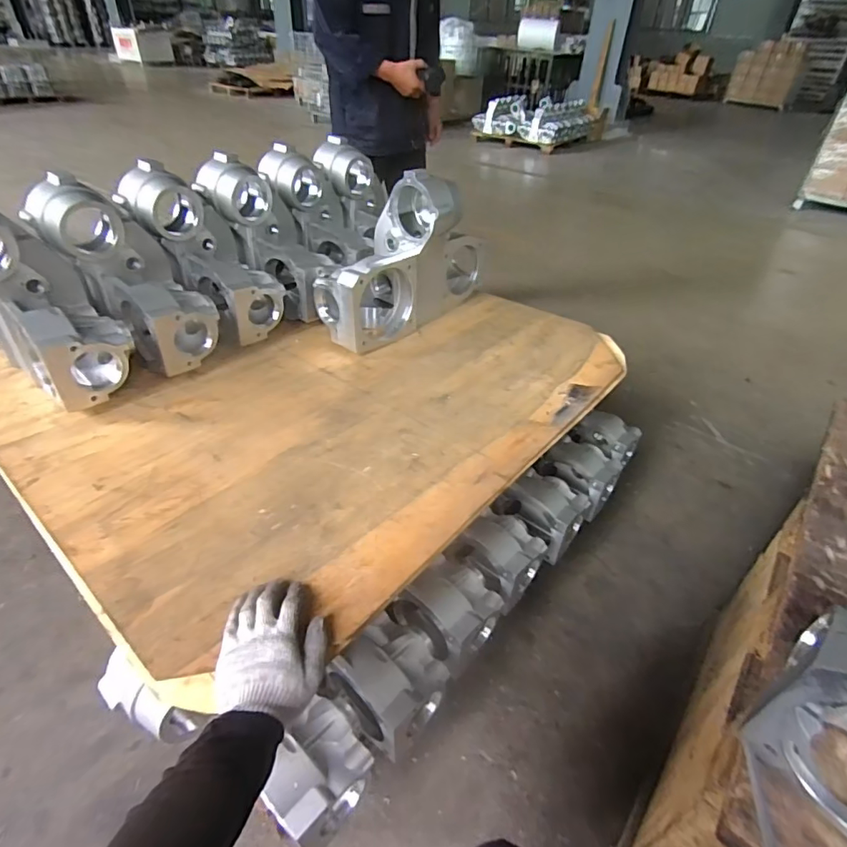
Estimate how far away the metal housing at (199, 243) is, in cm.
105.3
